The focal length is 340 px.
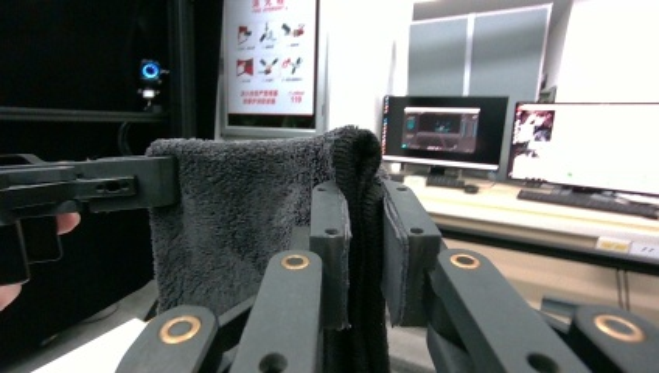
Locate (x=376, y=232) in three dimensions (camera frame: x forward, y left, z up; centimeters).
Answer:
(9.3, -1.3, -1.3)

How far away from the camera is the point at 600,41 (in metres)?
2.514

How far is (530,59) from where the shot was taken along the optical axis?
164.5 cm

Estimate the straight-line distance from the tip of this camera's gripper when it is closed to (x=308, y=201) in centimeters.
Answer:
1.6

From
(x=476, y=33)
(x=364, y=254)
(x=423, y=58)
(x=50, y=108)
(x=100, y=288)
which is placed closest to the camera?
(x=364, y=254)

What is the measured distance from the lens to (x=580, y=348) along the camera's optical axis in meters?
0.053

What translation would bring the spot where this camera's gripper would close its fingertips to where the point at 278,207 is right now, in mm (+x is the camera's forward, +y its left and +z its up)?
(11, 27, -1)

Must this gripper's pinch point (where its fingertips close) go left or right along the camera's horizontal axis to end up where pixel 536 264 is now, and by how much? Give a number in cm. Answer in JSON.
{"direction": "right", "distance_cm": 77.2}

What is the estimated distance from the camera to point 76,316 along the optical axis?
1529mm

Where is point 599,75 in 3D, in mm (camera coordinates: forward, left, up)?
(2556, -2062, 845)

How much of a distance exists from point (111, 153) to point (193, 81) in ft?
1.535

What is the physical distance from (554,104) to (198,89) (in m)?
1.560

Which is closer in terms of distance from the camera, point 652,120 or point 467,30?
point 652,120

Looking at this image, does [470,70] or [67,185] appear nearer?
[67,185]

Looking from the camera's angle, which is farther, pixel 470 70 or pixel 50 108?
pixel 470 70

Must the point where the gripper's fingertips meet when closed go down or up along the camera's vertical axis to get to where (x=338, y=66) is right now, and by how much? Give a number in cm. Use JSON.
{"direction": "up", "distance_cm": 53.9}

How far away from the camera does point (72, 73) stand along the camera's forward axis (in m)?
1.248

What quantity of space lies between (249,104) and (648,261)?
63.04 inches

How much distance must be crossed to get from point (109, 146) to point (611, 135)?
2.054 meters

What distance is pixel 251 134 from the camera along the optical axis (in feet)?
5.680

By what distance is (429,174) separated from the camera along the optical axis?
177.9cm

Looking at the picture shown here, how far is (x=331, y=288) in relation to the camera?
0.247 ft

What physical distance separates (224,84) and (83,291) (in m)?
1.185

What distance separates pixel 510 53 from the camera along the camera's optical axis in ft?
5.534

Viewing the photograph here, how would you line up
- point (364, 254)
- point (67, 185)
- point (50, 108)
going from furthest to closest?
point (50, 108) → point (67, 185) → point (364, 254)

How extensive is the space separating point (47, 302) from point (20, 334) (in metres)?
0.133

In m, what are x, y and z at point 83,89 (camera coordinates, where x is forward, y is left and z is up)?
(1.286, 0.943, 0.372)
